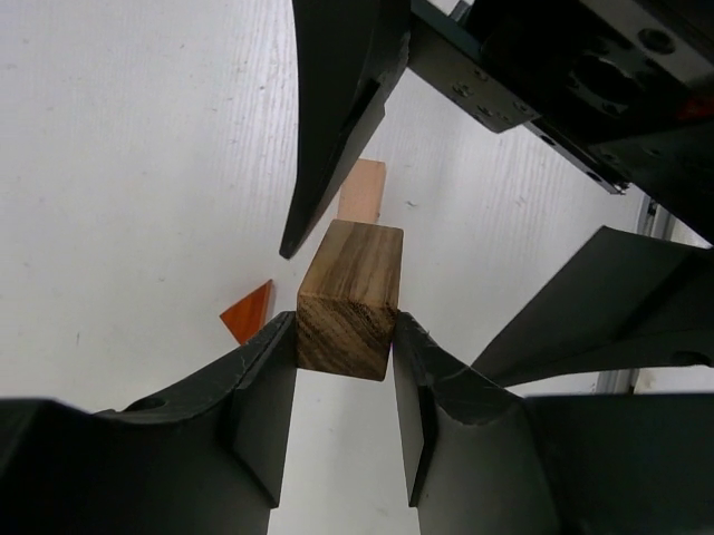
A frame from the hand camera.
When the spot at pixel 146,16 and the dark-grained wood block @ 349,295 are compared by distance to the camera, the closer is the dark-grained wood block @ 349,295.
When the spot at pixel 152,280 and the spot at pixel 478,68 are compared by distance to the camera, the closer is the spot at pixel 478,68.
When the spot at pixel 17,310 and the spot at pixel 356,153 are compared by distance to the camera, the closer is the spot at pixel 356,153.
